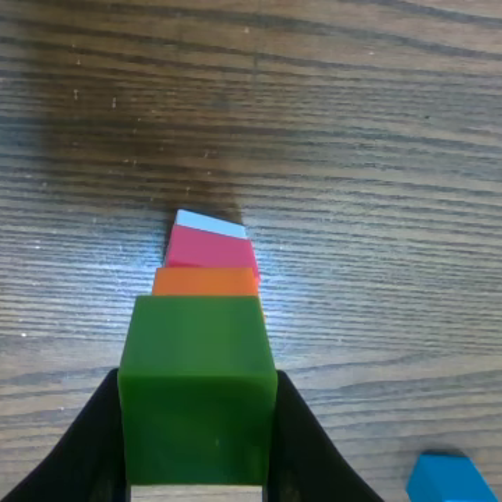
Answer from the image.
> If the arm drove the camera straight at either of the pale cube at (209, 223) or the green cube at (197, 354) at the same speed, which would leave more time to stop before impact?
The pale cube
> Pulling a string tight with the blue cube at (448, 478) as the anchor and the orange cube at (207, 282) as the far end, which way does it stretch in the image, left or right?
Left
> If the blue cube at (448, 478) were turned to face away from the orange cube at (207, 282), which way would it face in the image, left or right?
Right
